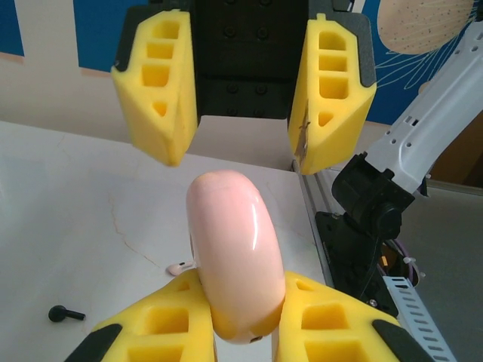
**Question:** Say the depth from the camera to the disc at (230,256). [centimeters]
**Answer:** 6.6 cm

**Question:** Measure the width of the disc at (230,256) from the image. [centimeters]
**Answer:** 2.1 cm

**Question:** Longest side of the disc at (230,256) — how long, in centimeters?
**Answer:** 4.2 cm

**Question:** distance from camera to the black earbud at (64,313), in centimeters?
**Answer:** 28.6 cm

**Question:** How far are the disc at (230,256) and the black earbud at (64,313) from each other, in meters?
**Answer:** 0.301 m

